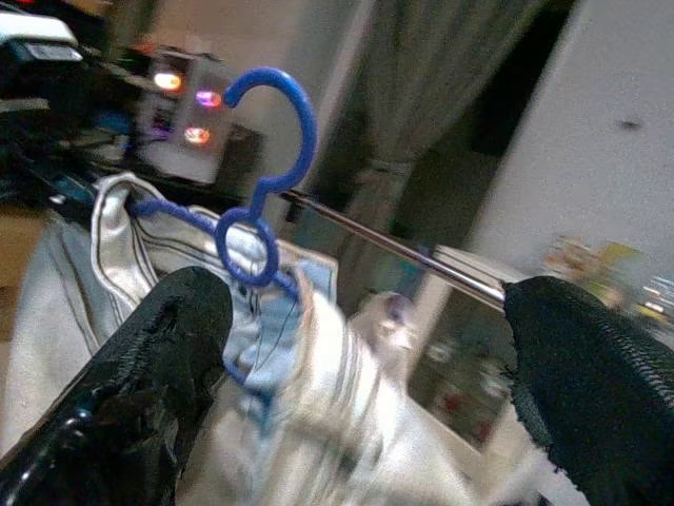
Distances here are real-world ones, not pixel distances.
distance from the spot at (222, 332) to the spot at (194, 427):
29 mm
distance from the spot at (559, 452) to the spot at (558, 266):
1024 mm
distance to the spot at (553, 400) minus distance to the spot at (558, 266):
-905 mm
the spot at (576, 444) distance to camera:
74 mm
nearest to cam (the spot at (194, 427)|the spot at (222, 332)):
the spot at (194, 427)
